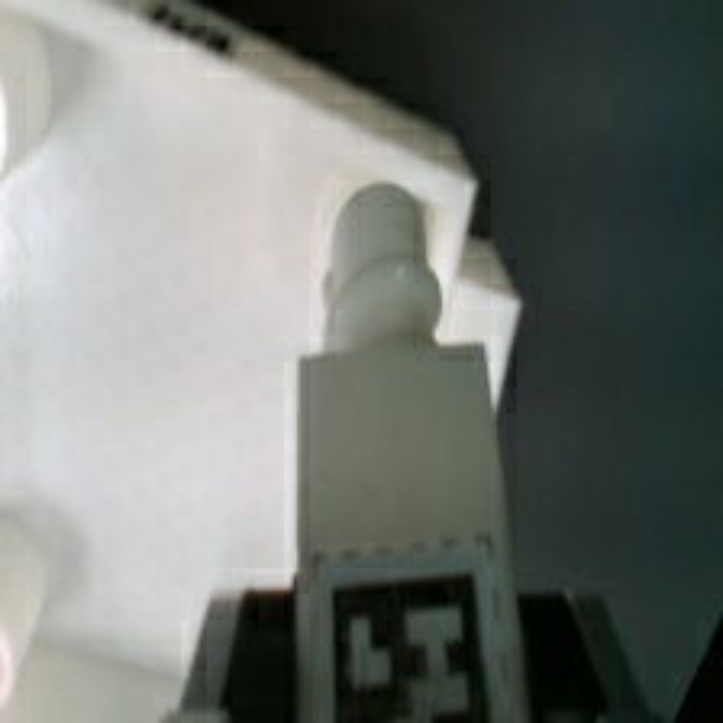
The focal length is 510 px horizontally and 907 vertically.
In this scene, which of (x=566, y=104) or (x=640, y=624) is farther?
(x=640, y=624)

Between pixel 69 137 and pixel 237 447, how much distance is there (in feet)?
0.266

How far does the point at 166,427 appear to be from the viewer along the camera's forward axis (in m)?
0.191

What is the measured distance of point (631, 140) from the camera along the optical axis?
181mm

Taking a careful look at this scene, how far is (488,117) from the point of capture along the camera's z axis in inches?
6.87

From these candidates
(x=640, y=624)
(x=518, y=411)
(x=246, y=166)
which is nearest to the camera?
(x=246, y=166)

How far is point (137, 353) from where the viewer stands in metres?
0.182

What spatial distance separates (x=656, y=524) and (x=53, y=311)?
24.6 cm

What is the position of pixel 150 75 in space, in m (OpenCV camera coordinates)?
(-0.067, -0.049, 0.159)

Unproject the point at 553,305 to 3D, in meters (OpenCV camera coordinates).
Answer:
(0.071, -0.011, 0.194)

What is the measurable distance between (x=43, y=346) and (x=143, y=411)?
35 millimetres

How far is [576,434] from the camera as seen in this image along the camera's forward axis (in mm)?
210

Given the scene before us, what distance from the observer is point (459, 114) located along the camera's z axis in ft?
0.568

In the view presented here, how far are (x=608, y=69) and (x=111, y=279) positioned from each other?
174mm

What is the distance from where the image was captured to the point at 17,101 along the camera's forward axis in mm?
141

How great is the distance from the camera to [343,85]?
164 mm

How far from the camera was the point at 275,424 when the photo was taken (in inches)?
7.70

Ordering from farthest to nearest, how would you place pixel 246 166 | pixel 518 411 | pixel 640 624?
1. pixel 640 624
2. pixel 518 411
3. pixel 246 166

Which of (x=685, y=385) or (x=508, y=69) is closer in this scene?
(x=508, y=69)

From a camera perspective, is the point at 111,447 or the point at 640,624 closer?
the point at 111,447

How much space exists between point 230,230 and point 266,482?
59mm

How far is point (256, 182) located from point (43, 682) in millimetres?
148

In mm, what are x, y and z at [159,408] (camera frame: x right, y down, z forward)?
(-76, 11, 189)
